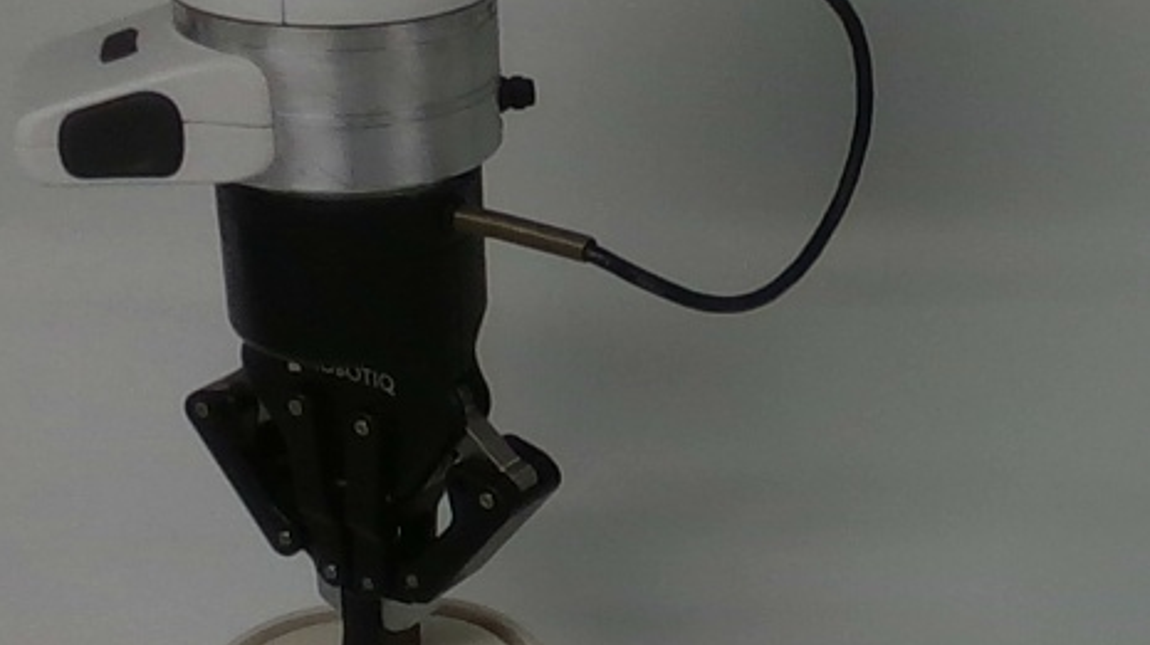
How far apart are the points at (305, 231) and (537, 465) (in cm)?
9.9
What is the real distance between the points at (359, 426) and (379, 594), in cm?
6.2
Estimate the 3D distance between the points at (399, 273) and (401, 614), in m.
0.127
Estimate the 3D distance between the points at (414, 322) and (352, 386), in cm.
4.1
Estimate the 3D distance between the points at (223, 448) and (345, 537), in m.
0.049
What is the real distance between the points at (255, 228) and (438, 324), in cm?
5.7
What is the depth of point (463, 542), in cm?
64.7
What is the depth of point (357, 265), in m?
0.605
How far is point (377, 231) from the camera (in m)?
0.601
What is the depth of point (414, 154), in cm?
59.0
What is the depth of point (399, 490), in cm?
65.5
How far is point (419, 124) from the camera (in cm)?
58.8
